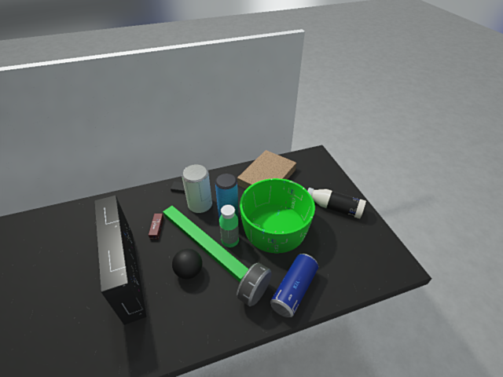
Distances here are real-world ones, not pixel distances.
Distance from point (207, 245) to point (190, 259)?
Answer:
8.4 cm
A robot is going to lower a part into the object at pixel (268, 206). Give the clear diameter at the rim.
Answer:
16.9 cm
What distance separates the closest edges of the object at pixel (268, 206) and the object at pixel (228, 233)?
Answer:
1.1 cm
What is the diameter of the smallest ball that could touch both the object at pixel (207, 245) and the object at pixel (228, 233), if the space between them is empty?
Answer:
1.5 cm
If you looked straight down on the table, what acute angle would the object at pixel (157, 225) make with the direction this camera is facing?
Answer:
0 degrees
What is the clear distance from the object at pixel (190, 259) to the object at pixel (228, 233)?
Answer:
7.1 cm
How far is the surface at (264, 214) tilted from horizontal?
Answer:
0 degrees
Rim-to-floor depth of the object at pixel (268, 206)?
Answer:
8.7 cm
